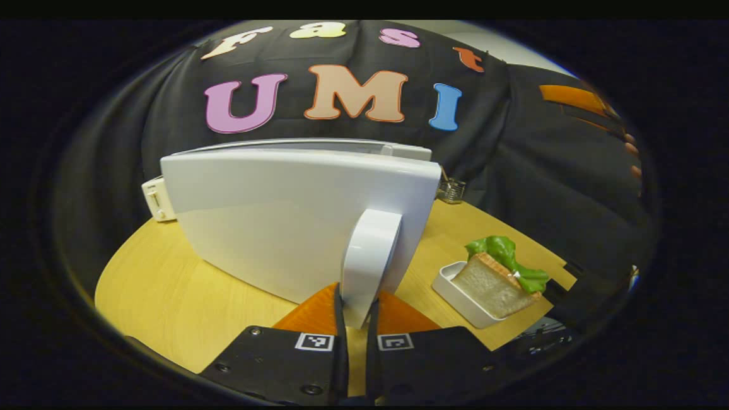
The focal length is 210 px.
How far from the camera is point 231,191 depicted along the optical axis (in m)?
0.138

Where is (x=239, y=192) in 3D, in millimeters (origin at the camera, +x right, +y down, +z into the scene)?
(-97, -13, 136)

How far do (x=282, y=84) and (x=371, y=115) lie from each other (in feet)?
1.105

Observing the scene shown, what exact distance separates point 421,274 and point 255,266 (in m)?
0.274

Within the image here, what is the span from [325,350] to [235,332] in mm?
213

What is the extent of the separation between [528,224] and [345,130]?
0.948 meters

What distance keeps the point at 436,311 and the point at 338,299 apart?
8.61 inches

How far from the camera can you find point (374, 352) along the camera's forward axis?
0.209 ft

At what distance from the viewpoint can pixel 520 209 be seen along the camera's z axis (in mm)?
759

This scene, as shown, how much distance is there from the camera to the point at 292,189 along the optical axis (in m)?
0.125

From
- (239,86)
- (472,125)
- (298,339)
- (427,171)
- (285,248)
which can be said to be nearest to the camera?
(298,339)

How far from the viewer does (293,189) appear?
124 mm

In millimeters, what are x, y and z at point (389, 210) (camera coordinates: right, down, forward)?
(14, 4, 115)

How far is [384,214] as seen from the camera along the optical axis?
114mm

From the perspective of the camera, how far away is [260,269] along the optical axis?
0.618ft

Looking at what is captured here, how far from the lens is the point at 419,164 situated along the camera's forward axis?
10.4 cm

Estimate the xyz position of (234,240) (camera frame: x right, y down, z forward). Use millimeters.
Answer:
(-133, 40, 172)

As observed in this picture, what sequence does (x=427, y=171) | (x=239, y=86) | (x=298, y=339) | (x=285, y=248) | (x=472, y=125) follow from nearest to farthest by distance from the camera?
(x=298, y=339) < (x=427, y=171) < (x=285, y=248) < (x=239, y=86) < (x=472, y=125)

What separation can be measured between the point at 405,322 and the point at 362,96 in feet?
2.368

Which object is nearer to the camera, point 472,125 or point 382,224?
point 382,224

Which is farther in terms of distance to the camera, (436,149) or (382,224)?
(436,149)

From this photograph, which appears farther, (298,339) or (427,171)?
(427,171)
